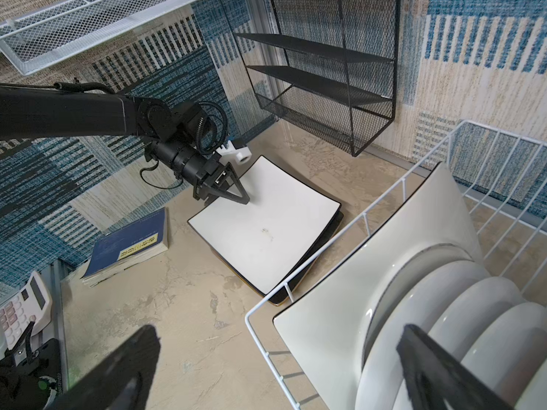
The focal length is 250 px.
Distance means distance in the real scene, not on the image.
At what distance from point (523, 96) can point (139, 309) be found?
0.705 metres

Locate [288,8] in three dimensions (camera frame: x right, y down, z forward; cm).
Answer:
(3.6, -43.4, 58.0)

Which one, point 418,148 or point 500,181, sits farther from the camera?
point 418,148

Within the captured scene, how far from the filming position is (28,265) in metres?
0.606

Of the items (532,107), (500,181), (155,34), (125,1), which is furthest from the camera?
(155,34)

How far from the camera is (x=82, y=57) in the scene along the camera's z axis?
495 millimetres

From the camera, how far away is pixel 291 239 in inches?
17.88

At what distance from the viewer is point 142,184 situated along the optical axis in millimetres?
680

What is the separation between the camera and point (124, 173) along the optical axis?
64.0 centimetres

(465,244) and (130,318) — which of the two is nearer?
(465,244)

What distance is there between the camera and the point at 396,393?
182 mm

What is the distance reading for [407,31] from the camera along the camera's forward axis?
410 mm

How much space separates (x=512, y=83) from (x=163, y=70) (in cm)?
66.0

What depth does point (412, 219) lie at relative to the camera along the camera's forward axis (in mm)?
209

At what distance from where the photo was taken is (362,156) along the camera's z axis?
57.4 cm

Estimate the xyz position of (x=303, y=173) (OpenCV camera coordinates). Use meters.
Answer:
(0.073, -0.071, 0.592)

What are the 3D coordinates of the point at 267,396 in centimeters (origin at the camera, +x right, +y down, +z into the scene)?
(-0.7, 24.3, 34.3)

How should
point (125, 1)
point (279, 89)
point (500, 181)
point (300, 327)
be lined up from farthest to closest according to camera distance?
point (279, 89), point (125, 1), point (500, 181), point (300, 327)

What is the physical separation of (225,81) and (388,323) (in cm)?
67.7

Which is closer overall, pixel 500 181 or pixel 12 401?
pixel 12 401

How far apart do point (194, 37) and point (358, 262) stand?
0.633 meters

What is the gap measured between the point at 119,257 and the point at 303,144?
502mm

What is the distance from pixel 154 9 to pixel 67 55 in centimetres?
17.7
